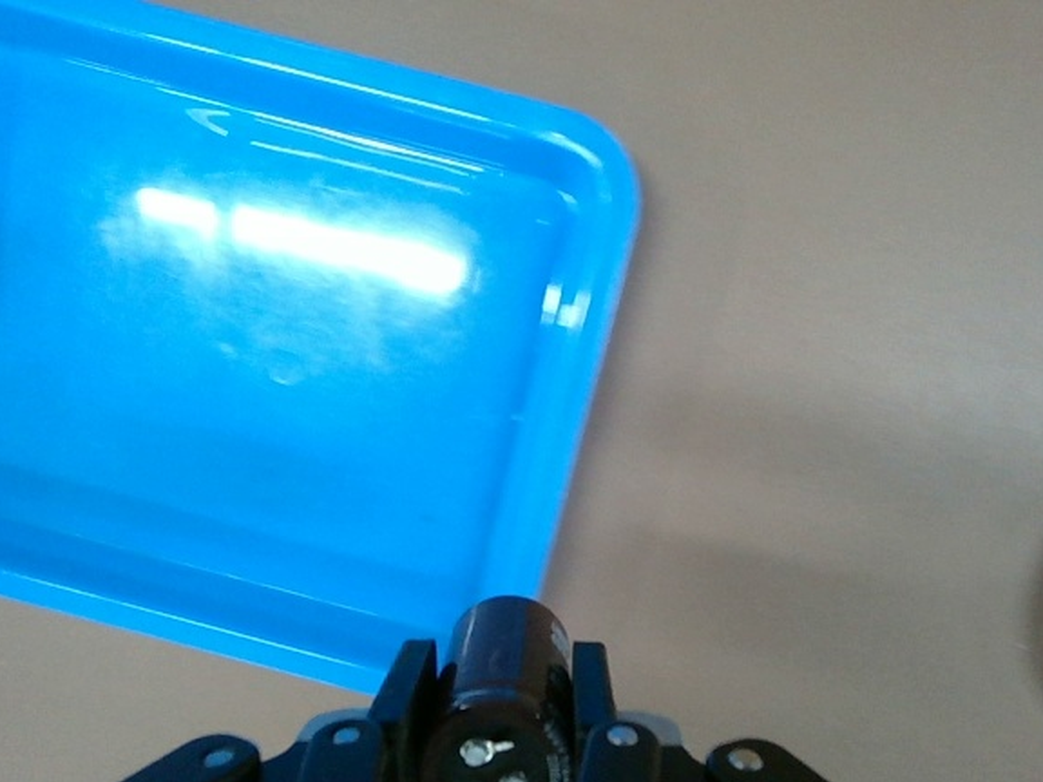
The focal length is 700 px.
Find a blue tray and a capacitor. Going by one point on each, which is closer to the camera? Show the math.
Blue tray: pixel (292, 290), depth ≈ 32.0 cm
Capacitor: pixel (497, 755), depth ≈ 12.6 cm
Depths: 12.6 < 32.0
Answer: capacitor
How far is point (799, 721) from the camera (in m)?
0.344
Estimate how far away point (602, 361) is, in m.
0.321
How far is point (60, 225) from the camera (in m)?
0.320
